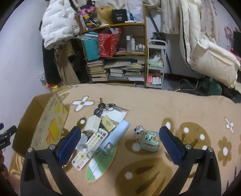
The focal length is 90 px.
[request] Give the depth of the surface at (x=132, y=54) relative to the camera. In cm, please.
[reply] 90.8 centimetres
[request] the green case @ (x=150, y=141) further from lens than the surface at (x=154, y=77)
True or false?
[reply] false
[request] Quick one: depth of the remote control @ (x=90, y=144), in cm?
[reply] 22.9 centimetres
